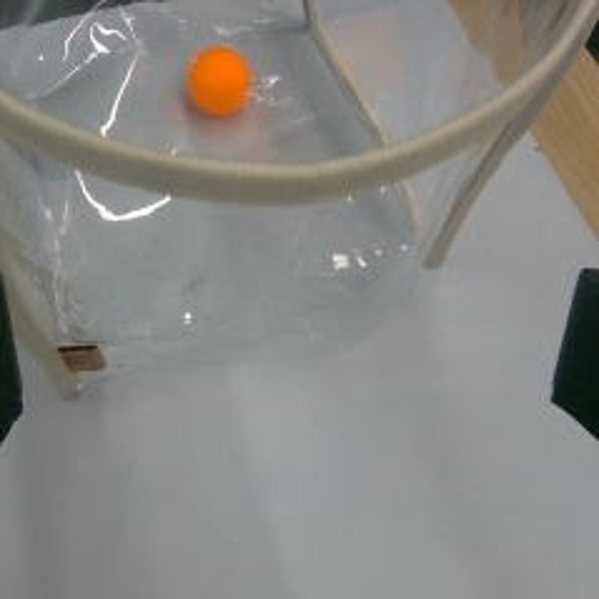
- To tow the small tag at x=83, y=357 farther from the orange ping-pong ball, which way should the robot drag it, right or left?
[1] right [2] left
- [2] left
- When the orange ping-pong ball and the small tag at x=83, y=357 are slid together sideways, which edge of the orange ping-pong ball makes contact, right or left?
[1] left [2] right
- [1] left
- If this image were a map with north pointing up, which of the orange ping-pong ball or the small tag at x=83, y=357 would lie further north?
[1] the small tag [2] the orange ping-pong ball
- [2] the orange ping-pong ball
